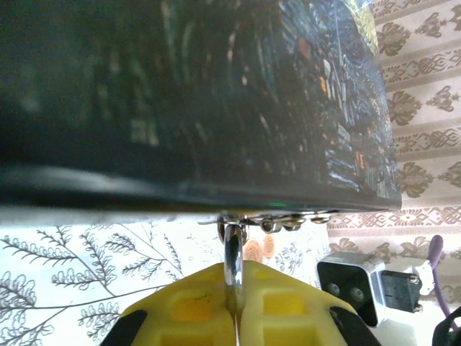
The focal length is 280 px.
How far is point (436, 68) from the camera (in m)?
0.52
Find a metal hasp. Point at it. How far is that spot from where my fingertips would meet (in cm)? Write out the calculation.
Where the fingertips would meet: at (238, 276), depth ≈ 9.4 cm
Metal hasp: at (233, 233), depth ≈ 6.7 cm
Forward = object depth − fingertip depth = 6.7 − 9.4 = -2.7 cm
Right of the fingertips ≈ -0.2 cm
Down from the fingertips ≈ -2.0 cm
Distance = √(forward² + right² + down²) = √((-2.7)² + (-0.2)² + (-2.0)²) = 3.4 cm
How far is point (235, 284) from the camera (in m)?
0.07
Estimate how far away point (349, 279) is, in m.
0.19
